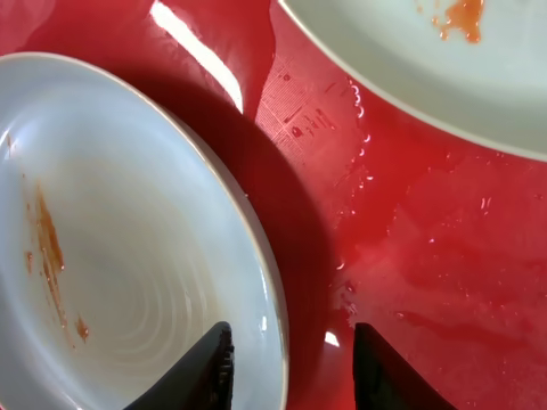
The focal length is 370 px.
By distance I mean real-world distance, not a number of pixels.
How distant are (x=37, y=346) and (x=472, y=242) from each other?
0.197 metres

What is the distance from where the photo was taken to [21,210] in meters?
0.168

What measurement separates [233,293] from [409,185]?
0.068 metres

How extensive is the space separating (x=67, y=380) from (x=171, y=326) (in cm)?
7.5

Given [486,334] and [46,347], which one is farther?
[46,347]

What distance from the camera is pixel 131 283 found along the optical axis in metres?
0.149

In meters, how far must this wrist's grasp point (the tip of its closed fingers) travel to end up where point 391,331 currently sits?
0.039

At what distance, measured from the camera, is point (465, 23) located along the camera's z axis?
3.35 inches

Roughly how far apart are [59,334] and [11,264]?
0.040 meters

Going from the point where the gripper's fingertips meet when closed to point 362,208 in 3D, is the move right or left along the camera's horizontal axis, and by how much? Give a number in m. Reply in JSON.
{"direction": "right", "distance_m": 0.022}

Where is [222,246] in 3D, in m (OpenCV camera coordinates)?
(-0.017, 0.014, 0.124)

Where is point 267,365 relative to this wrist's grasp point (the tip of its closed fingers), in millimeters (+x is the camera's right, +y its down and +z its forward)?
(-7, 20, 32)

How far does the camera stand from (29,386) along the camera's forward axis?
17.8 cm

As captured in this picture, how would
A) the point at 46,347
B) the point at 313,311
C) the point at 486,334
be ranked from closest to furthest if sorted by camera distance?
1. the point at 486,334
2. the point at 313,311
3. the point at 46,347

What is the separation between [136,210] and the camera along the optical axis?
13.6 cm

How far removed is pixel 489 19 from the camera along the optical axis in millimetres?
83

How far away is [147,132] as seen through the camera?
123 mm

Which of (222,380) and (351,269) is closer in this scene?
(222,380)

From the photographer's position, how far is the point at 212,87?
0.123 meters

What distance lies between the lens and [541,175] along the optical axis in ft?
0.292

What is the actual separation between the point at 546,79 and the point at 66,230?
0.563 feet

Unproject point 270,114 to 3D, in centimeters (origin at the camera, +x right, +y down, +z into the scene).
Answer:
(-0.1, -2.8, 11.6)

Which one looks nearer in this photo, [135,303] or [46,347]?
[135,303]

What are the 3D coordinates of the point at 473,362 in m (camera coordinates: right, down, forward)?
(0.060, 0.047, 0.107)

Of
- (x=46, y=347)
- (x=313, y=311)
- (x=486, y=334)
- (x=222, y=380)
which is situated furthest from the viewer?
(x=46, y=347)

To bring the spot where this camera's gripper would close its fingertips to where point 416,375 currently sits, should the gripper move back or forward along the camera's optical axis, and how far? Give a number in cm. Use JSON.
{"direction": "back", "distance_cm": 3.0}

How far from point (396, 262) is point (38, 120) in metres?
0.140
